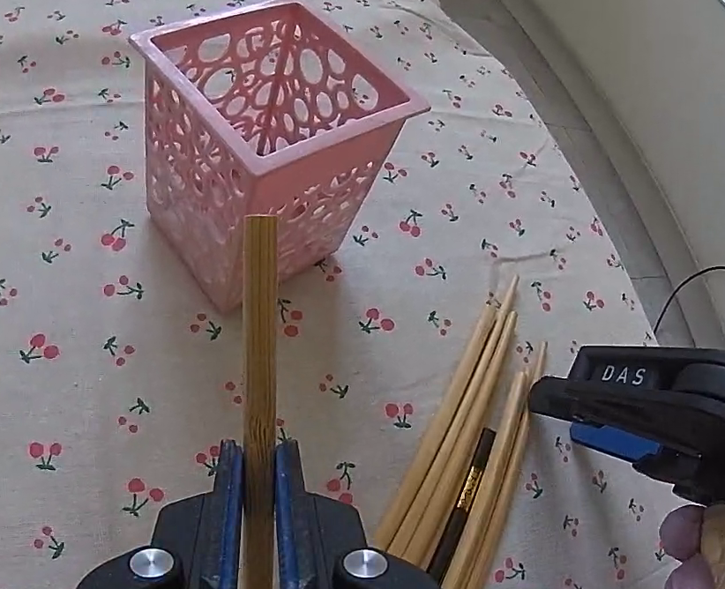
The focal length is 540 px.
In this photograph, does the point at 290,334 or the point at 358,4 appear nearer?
the point at 290,334

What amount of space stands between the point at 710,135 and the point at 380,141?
71.3cm

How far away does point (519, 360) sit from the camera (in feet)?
0.910

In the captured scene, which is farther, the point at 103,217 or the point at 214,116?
the point at 103,217

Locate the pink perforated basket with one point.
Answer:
(274, 147)

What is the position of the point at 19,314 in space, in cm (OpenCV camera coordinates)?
(-14.5, 0.7, 19.9)

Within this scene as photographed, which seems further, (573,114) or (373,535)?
(573,114)

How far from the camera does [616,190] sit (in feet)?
2.811

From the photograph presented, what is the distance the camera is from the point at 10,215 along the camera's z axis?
0.217 m

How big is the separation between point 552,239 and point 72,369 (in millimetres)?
280

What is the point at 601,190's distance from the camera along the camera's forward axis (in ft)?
2.741

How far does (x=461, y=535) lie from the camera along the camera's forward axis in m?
0.216

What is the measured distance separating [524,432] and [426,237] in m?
0.113

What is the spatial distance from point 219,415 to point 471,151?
23.1 centimetres

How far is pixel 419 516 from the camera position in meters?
0.216

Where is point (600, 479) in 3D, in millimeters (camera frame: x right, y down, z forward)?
(132, 95, 262)

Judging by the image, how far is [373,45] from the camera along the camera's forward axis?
13.88 inches

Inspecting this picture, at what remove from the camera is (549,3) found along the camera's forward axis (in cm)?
90.2
